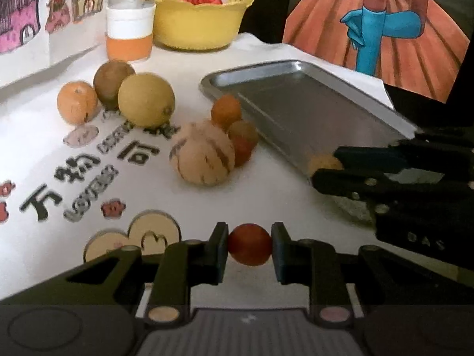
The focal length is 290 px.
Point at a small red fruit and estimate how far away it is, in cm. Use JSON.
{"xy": [249, 243], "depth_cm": 13.5}
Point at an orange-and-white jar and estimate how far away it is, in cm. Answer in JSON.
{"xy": [130, 32], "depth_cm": 39.6}
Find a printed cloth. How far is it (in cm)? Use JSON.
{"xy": [50, 193], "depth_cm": 19.2}
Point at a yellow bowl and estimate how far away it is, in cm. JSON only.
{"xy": [201, 22], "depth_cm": 44.7}
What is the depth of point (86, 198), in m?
0.197
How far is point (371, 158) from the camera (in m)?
0.199
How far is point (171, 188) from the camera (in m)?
0.223
